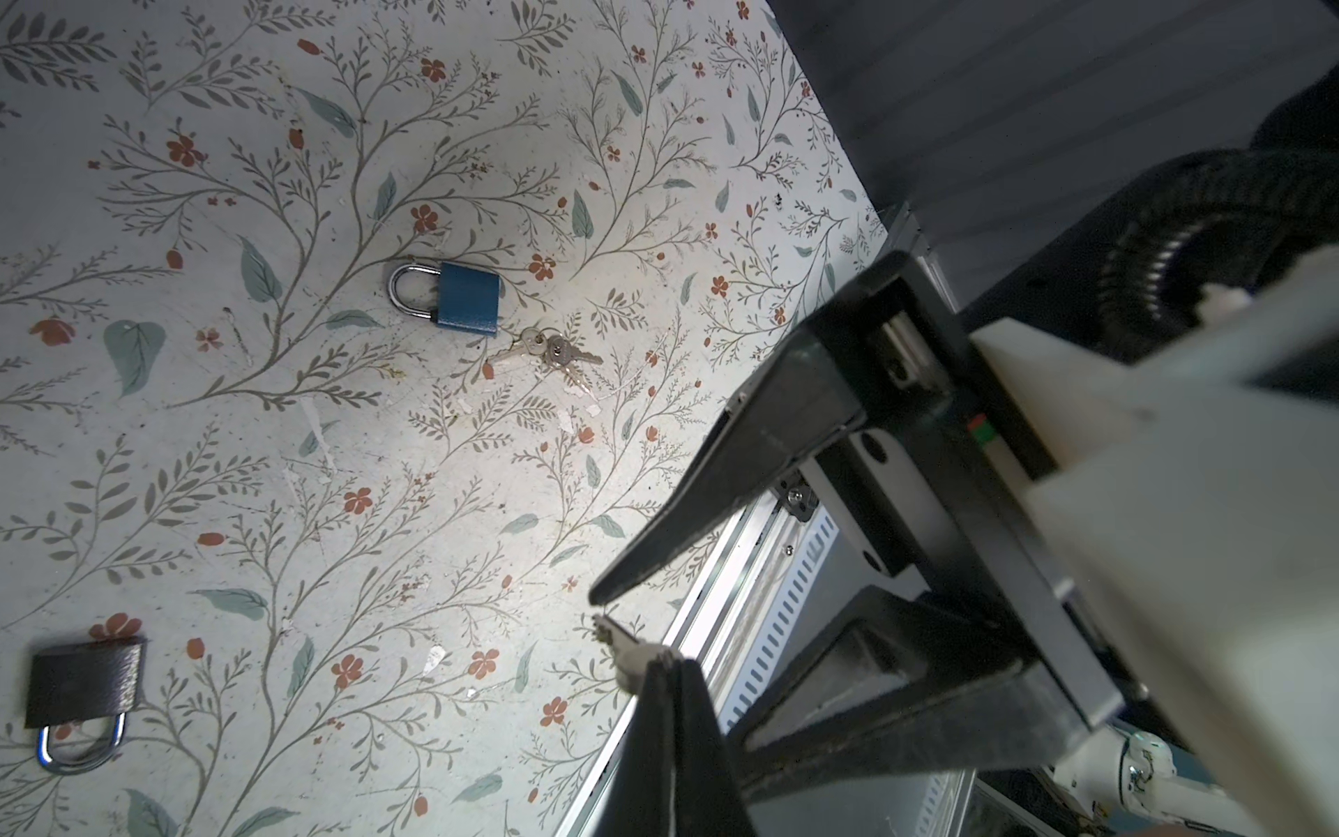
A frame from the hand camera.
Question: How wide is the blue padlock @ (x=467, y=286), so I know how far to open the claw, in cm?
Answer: Somewhere near 3.7 centimeters.

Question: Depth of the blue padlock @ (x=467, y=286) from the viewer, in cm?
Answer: Looks like 29.1 centimeters.

